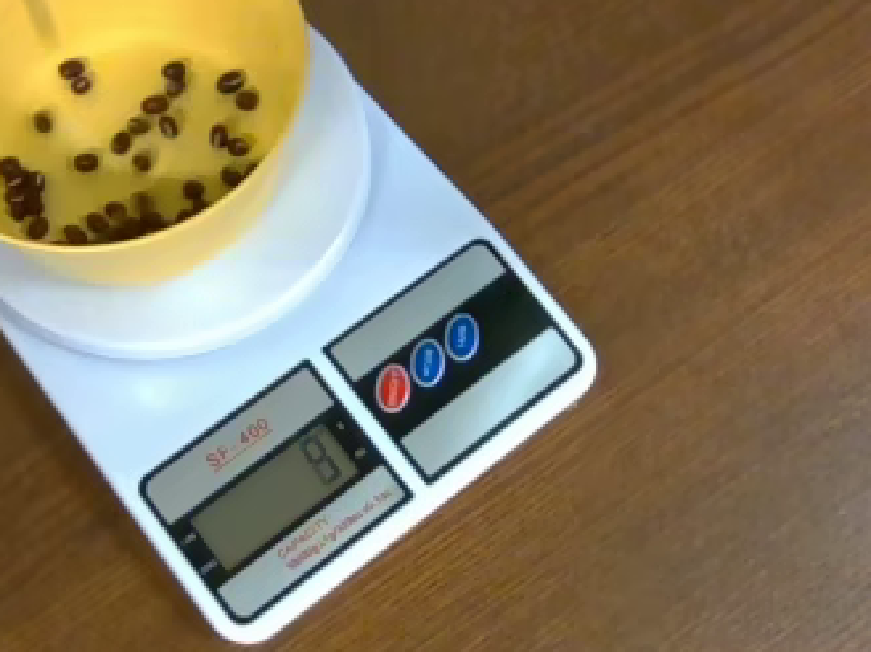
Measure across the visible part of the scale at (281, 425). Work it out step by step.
Real size ≈ 15.1 cm
Edges: (87, 449), (449, 181)
Size in the image = √((449 - 87)² + (449 - 181)²) = 450 px
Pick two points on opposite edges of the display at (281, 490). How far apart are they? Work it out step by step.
Real size ≈ 5.1 cm
Edges: (209, 544), (340, 446)
Size in the image = √((340 - 209)² + (544 - 446)²) = 164 px
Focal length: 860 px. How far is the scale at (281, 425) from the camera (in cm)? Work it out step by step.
Depth = focal length × real size / size in the image = 860 × 15.1 / 450 = 28.9 cm
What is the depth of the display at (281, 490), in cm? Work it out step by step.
Depth = focal length × real size / size in the image = 860 × 5.1 / 164 = 26.7 cm
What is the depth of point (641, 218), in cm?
31.5
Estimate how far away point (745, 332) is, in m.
0.301
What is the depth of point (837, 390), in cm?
29.4
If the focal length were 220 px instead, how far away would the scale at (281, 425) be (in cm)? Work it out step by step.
Depth = focal length × real size / size in the image = 220 × 15.1 / 450 = 7.4 cm
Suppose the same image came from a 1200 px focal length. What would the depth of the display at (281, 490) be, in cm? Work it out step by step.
Depth = focal length × real size / size in the image = 1200 × 5.1 / 164 = 37.3 cm
